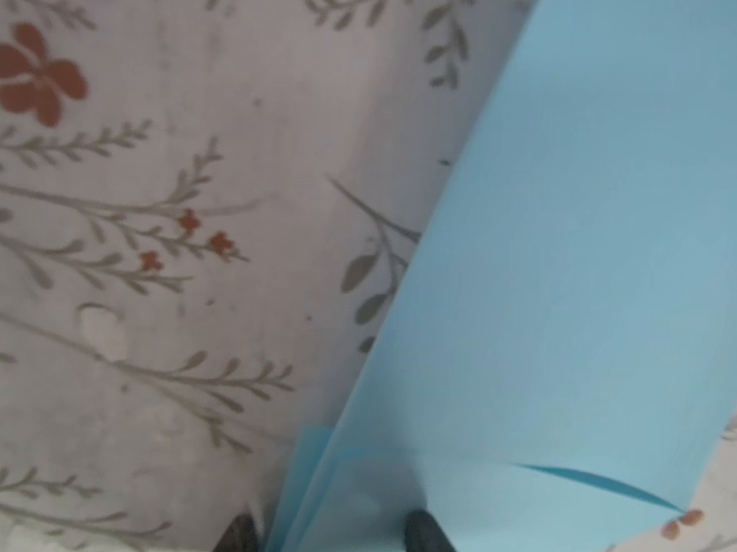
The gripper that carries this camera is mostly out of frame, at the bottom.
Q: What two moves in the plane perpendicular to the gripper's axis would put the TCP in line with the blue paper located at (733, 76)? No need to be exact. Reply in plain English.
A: The gripper should go 7 centimetres to the right and 9 centimetres up.
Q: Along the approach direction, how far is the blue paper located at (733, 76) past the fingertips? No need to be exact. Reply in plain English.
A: Approximately 2 centimetres.
